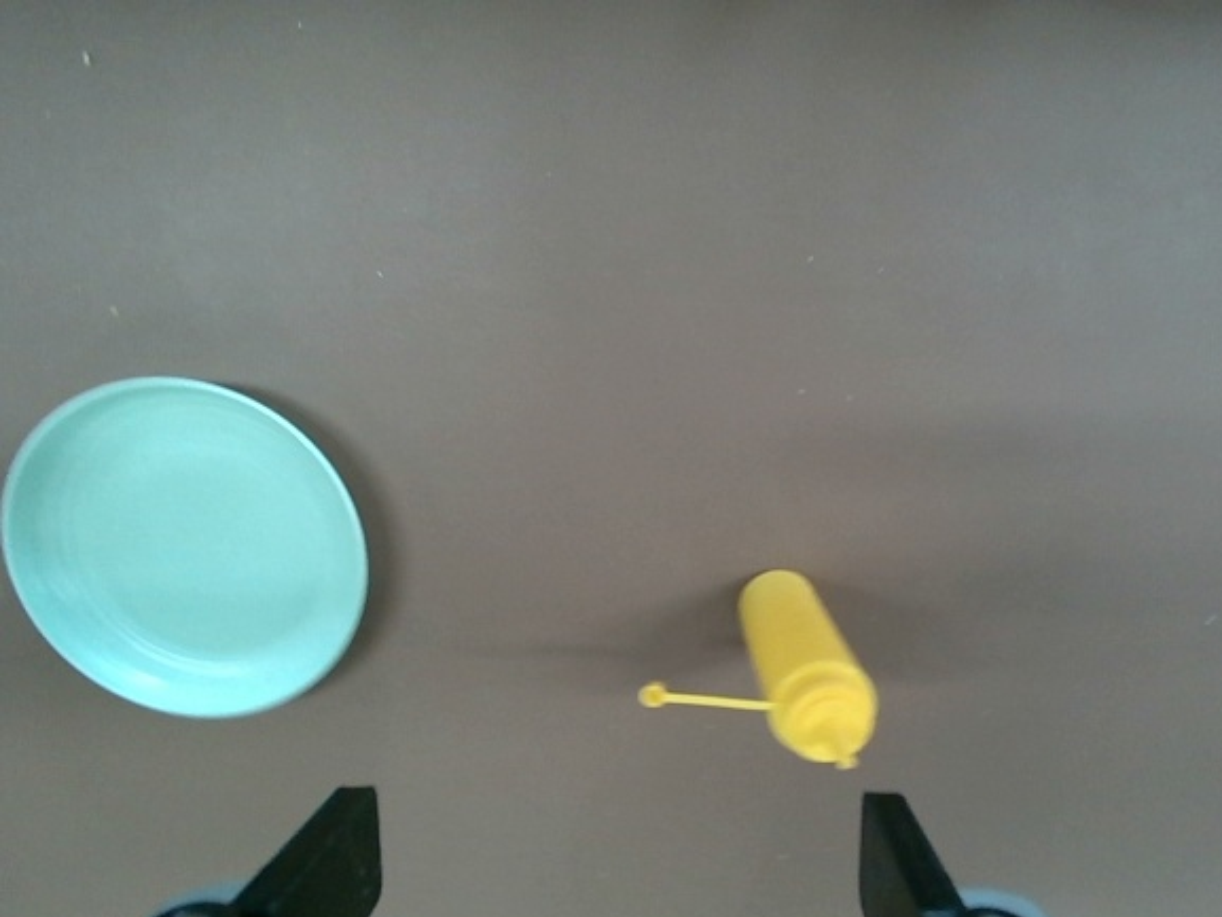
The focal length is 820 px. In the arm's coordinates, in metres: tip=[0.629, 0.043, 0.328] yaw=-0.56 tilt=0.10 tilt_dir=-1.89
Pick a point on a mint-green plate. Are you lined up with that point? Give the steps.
Mint-green plate: pixel (185, 551)
Going straight down, the gripper lands at: (645, 495)
Offset right in the image ≈ -0.272 m
Offset up in the image ≈ -0.027 m
Image right, in the arm's axes = (cos(yaw), sin(yaw)) = (cos(-0.56), sin(-0.56)) = (0.847, -0.531)
Image up, in the arm's axes = (-sin(yaw), cos(yaw)) = (0.531, 0.847)
Move = offset right · image right + offset up · image up = -0.272 · (0.847, -0.531) + (-0.027) · (0.531, 0.847) = (-0.245, 0.122) m
New position = tip + move = (0.629, 0.043) + (-0.245, 0.122) = (0.384, 0.165) m
Length of the move = √((-0.245)² + 0.122²) = 0.274 m
Lined up (within 0.02 m)? 0.274 ≥ 0.02, so no
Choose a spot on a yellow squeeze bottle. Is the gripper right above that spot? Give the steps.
Yellow squeeze bottle: pixel (816, 687)
Going straight down, the gripper lands at: (645, 495)
Offset right in the image ≈ 0.076 m
Offset up in the image ≈ -0.061 m
Image right, in the arm's axes = (cos(yaw), sin(yaw)) = (cos(-0.56), sin(-0.56)) = (0.847, -0.531)
Image up, in the arm's axes = (-sin(yaw), cos(yaw)) = (0.531, 0.847)
Move = offset right · image right + offset up · image up = 0.076 · (0.847, -0.531) + (-0.061) · (0.531, 0.847) = (0.032, -0.092) m
New position = tip + move = (0.629, 0.043) + (0.032, -0.092) = (0.661, -0.049) m
Length of the move = √(0.032² + (-0.092)²) = 0.097 m
Lined up (within 0.02 m)? 0.097 ≥ 0.02, so no
